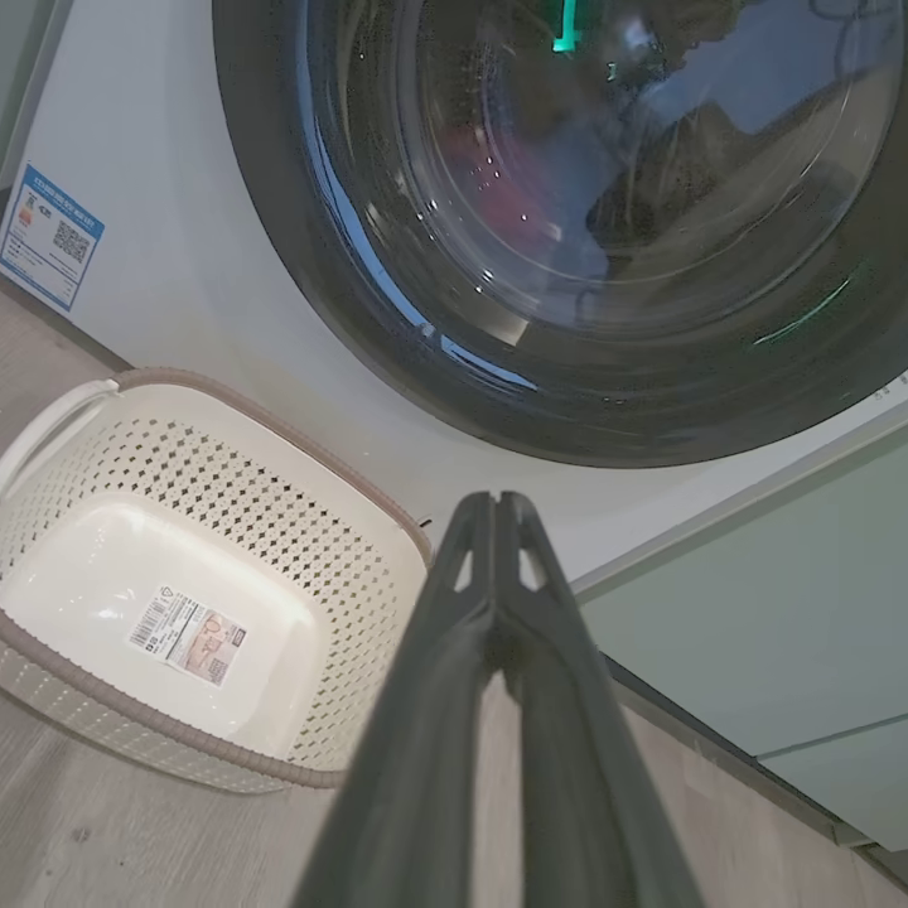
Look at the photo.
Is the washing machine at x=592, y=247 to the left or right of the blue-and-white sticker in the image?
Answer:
right
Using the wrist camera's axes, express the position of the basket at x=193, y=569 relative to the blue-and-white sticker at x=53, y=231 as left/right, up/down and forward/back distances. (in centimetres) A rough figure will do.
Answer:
right by 10, down by 29 and forward by 4
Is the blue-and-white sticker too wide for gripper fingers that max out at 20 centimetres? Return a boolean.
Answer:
False
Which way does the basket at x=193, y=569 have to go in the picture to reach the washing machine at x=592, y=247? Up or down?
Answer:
up
